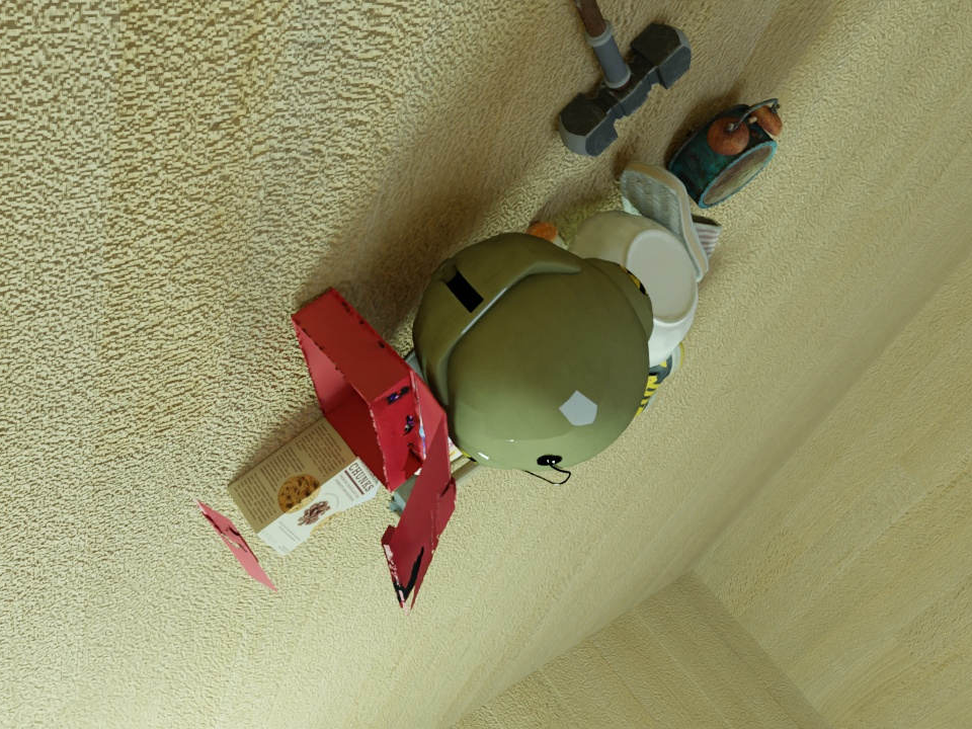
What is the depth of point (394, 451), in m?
0.83
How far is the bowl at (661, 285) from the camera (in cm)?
105.4
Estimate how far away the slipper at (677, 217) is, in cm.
112.9
